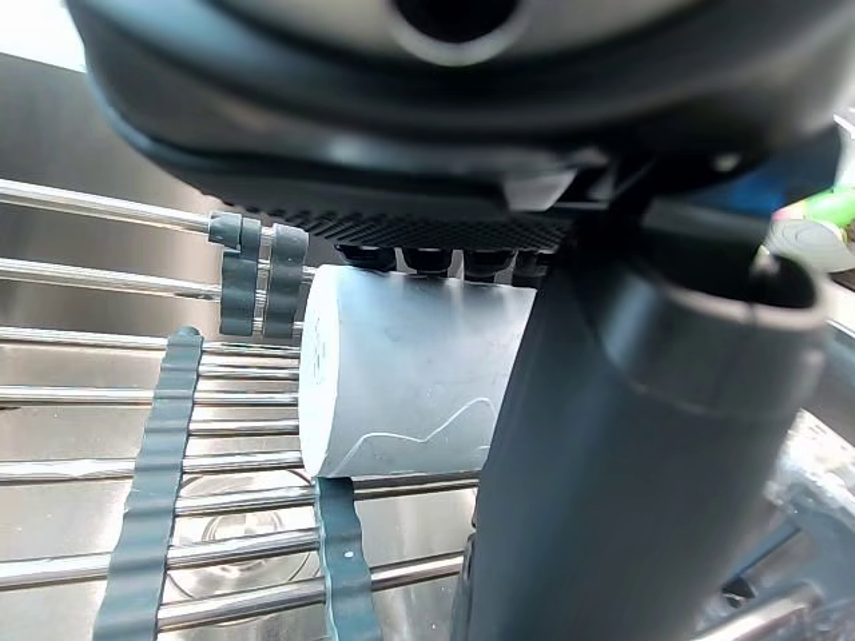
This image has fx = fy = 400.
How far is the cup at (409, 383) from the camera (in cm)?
9.6
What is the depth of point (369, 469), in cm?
9.4
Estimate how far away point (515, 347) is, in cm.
9.5
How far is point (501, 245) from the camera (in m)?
0.071
